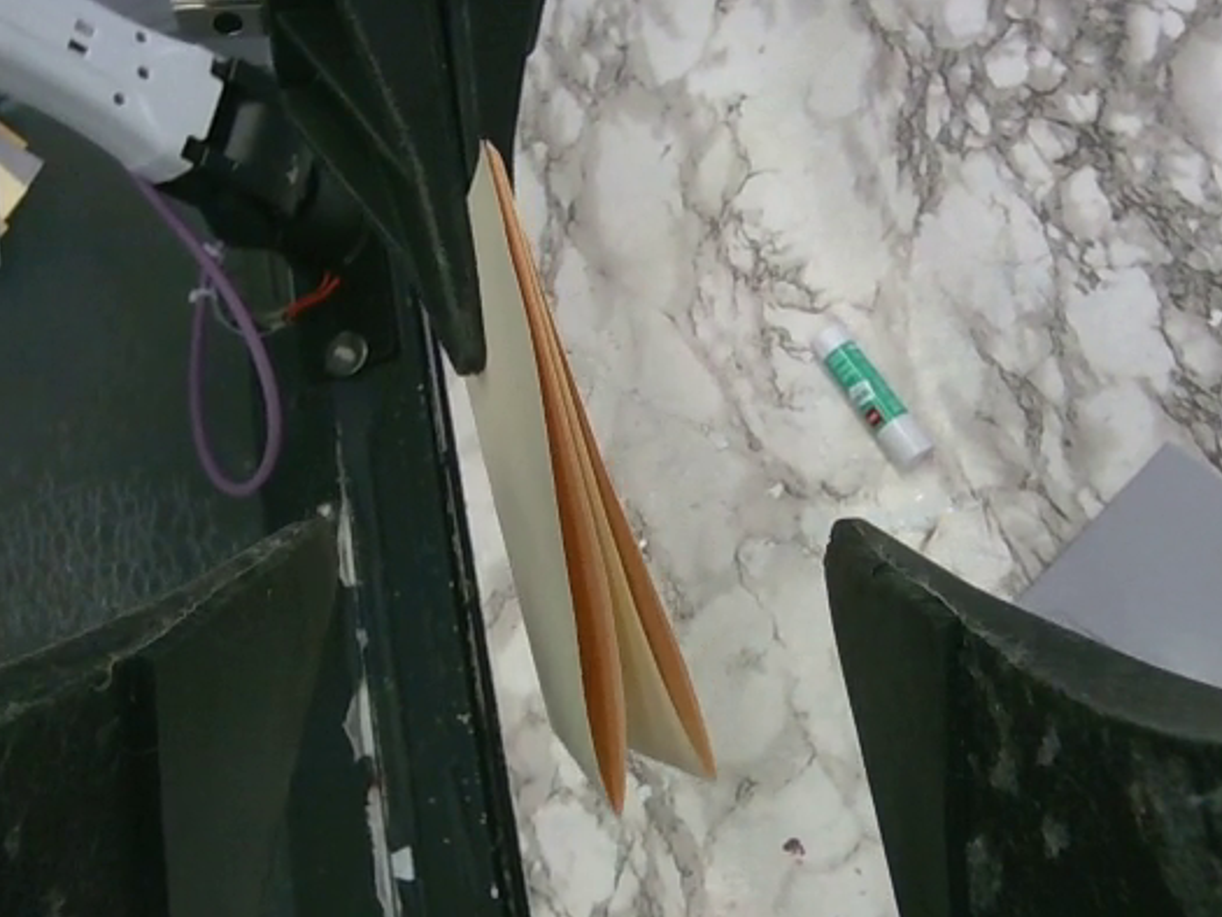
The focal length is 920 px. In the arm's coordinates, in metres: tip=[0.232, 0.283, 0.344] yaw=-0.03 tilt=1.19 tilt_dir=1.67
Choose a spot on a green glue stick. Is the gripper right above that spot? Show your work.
Green glue stick: pixel (901, 438)
Spot straight below the gripper: (602, 552)
Error right in the picture ≈ 0.054 m
Error up in the picture ≈ 0.099 m
Picture right, in the arm's axes = (cos(yaw), sin(yaw)) = (cos(-0.03), sin(-0.03)) = (1.000, -0.030)
Picture up, in the arm's axes = (-sin(yaw), cos(yaw)) = (0.030, 1.000)
Move = error right · picture right + error up · picture up = 0.054 · (1.000, -0.030) + 0.099 · (0.030, 1.000) = (0.057, 0.097) m
Goal = tip + move = (0.232, 0.283) + (0.057, 0.097) = (0.289, 0.380) m
Distance to move = √(0.057² + 0.097²) = 0.113 m
Lined up (within 0.02 m)? 0.113 ≥ 0.02, so no
